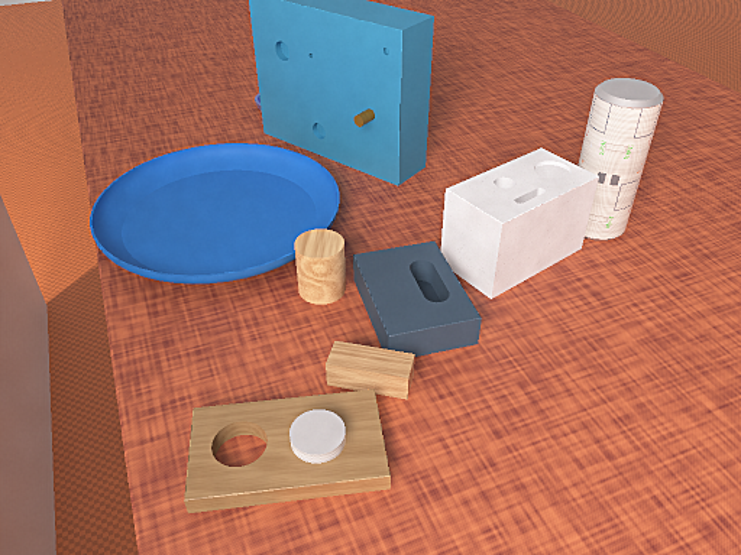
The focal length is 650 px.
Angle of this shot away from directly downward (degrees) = 51°
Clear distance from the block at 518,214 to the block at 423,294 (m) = 0.008 m
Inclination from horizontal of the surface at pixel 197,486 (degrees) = 0°
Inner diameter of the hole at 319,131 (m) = 0.018 m
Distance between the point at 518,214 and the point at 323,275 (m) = 0.156 m
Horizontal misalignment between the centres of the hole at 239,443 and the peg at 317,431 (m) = 0.048 m
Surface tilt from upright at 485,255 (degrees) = 0°
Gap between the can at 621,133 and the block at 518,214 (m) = 0.011 m
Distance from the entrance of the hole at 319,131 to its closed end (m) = 0.007 m
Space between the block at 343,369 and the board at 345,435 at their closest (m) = 0.007 m
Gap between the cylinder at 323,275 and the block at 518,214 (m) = 0.087 m
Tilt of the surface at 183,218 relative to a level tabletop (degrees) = 0°
